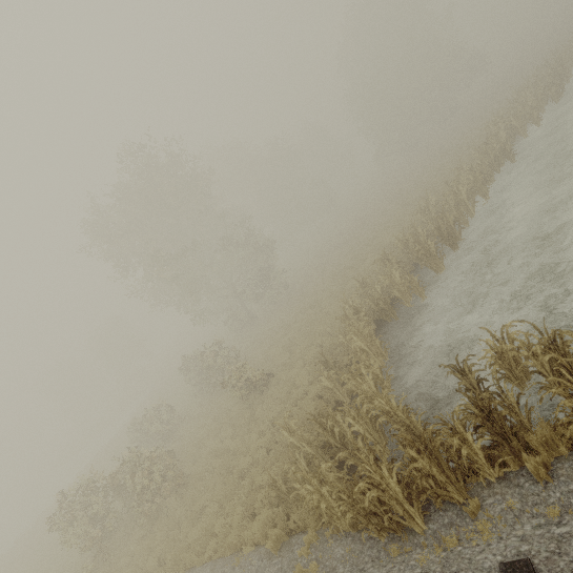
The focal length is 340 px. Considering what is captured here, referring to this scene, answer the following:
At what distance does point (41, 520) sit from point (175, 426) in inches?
713

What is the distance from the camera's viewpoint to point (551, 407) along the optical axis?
693cm

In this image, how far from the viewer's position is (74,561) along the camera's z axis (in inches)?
620

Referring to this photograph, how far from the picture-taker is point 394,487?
5562 millimetres

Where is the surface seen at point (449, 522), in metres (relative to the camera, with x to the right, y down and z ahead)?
(2.81, 4.09, 5.77)

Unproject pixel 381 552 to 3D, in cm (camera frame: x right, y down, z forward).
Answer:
(174, 494, 612)

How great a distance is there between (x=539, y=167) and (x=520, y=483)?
1628cm

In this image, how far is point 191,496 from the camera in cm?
1277

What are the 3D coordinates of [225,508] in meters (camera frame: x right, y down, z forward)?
(-2.03, 7.34, 10.78)

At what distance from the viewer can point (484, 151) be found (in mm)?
19809

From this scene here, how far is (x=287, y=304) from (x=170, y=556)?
1894 centimetres

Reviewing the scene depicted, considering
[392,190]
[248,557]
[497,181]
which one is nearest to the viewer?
[248,557]

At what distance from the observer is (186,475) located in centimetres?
1534

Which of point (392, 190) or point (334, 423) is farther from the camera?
point (392, 190)

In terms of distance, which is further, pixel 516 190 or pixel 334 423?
pixel 516 190

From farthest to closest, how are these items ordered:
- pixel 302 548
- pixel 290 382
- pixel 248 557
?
pixel 290 382
pixel 248 557
pixel 302 548

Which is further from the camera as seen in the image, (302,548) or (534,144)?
(534,144)

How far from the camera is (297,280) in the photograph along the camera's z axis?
33.5m

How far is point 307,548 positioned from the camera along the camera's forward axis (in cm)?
721
